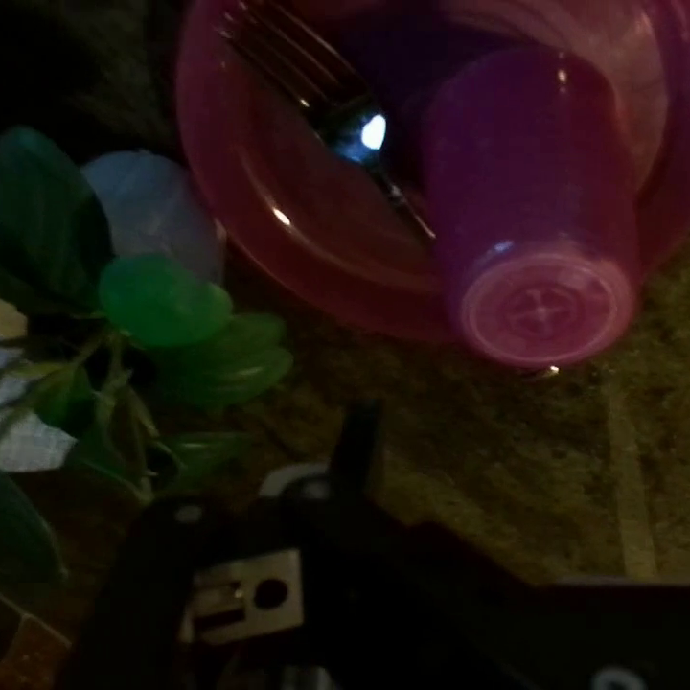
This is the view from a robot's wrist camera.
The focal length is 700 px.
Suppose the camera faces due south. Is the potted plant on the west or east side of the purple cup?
east
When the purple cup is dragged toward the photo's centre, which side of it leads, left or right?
left
